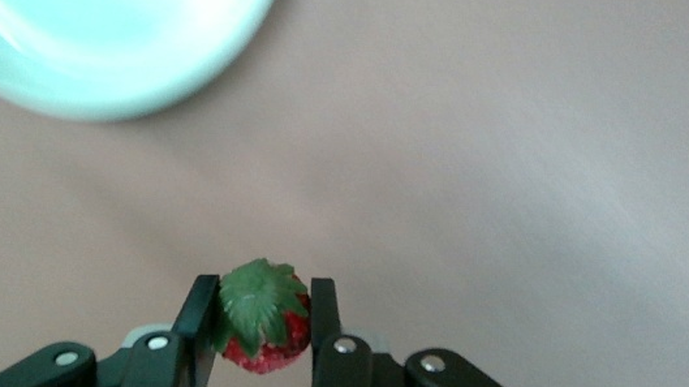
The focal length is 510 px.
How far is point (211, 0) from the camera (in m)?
0.243
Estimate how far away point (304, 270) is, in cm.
27.2
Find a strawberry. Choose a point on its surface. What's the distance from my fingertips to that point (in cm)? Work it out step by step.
Where the fingertips would meet: at (264, 325), depth ≈ 16.4 cm
Strawberry: at (261, 315), depth ≈ 13.6 cm
Forward = object depth − fingertip depth = 13.6 − 16.4 = -2.8 cm
Right of the fingertips ≈ 0.1 cm
Down from the fingertips ≈ -1.3 cm
Straight-line distance = √(forward² + right² + down²) = √((-2.8)² + 0.1² + (-1.3)²) = 3.1 cm
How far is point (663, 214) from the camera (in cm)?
24.8
